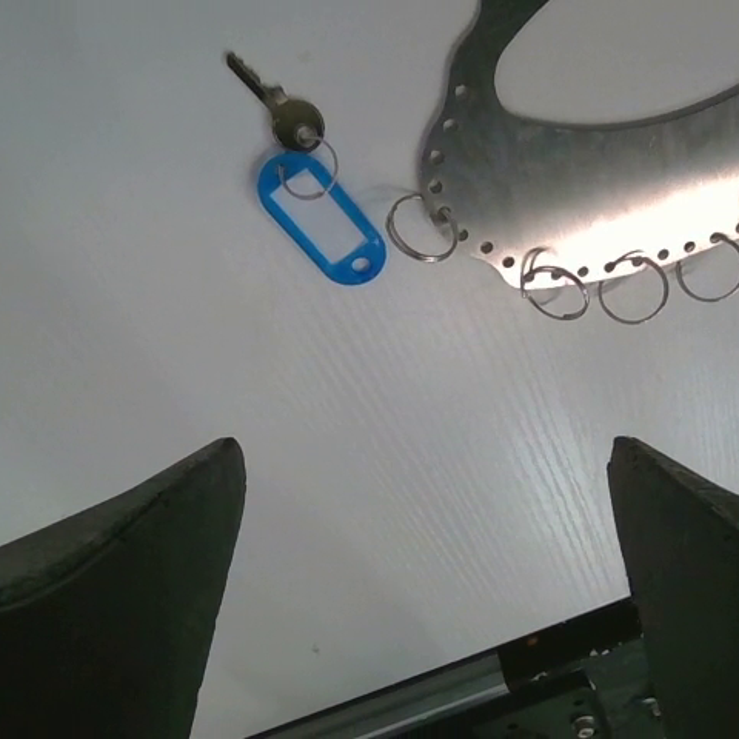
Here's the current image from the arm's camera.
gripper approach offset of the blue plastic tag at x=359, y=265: 0.08m
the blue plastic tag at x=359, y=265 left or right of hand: Left
